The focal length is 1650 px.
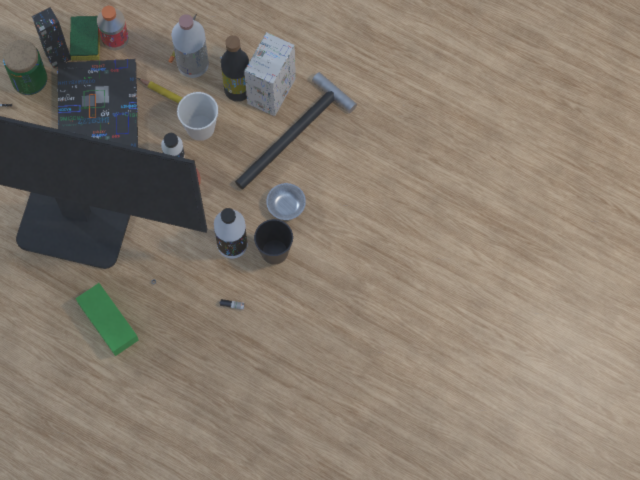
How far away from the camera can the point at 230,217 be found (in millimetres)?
3314

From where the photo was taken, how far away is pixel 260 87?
3.471 meters

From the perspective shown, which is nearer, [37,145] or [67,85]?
[37,145]

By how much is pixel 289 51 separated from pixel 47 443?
947 mm

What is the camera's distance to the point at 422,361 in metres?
3.398

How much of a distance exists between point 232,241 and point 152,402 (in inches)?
14.43

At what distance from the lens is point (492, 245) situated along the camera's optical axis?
3.482 meters

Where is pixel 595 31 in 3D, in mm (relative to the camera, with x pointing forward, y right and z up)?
(3649, 609, 461)

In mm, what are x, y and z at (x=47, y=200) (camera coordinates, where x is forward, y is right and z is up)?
(3505, -578, 84)

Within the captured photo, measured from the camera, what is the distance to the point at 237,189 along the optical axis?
3.524m

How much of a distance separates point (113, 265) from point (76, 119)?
0.340 m

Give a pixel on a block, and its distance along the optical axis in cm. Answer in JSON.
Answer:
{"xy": [107, 319], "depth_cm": 338.9}

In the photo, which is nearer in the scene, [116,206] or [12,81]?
[116,206]

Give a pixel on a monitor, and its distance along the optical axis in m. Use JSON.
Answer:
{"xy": [92, 191], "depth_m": 3.265}

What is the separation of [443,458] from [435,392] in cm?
13.7

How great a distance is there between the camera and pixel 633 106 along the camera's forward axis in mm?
3589

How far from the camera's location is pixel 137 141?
356.0 cm

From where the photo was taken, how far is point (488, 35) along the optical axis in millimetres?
3646

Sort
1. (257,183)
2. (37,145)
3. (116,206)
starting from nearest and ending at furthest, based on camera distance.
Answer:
(37,145) < (116,206) < (257,183)
